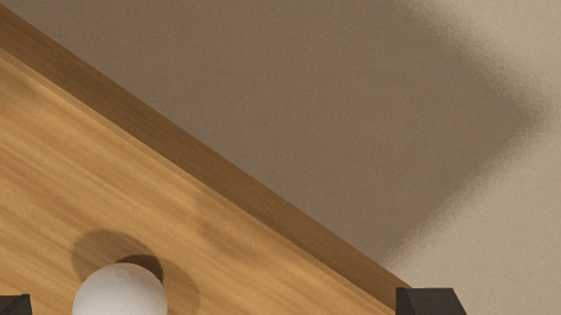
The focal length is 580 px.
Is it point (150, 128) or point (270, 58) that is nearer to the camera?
point (150, 128)

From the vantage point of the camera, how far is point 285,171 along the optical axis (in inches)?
42.40

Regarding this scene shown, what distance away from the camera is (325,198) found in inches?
43.12

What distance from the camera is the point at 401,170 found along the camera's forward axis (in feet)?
3.459

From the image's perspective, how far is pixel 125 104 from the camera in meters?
0.220

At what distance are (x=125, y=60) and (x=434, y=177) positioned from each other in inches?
23.33

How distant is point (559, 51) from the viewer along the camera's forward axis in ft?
3.056

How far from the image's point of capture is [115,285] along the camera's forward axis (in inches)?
8.16

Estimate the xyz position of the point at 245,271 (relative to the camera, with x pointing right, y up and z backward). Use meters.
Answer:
(-0.014, -0.045, -0.228)

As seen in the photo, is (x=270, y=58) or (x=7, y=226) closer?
(x=7, y=226)

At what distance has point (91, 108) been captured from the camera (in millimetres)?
204

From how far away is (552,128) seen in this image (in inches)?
39.02

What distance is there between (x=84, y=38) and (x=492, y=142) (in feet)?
2.403

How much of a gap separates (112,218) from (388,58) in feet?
2.633

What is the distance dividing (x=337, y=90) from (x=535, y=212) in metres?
0.448

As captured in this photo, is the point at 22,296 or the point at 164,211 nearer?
the point at 22,296

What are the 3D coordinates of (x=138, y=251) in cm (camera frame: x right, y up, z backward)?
(-5.6, -3.7, -22.8)
